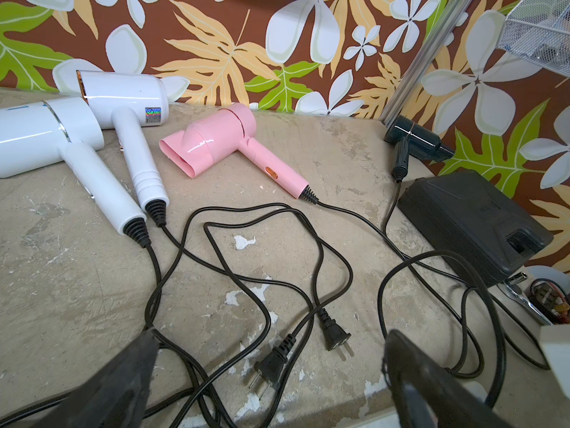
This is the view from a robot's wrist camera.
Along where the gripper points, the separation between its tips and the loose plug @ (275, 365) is 7.8 cm.
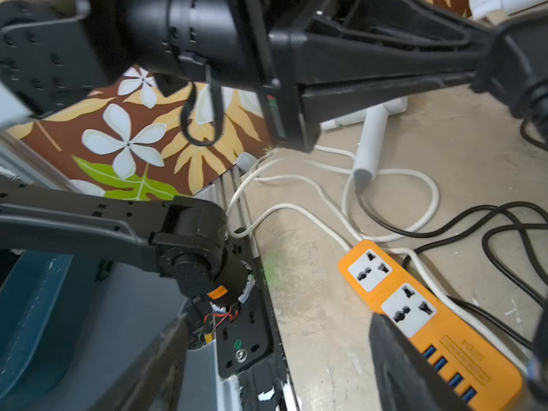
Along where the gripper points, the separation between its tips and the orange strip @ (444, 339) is 7.5 cm.
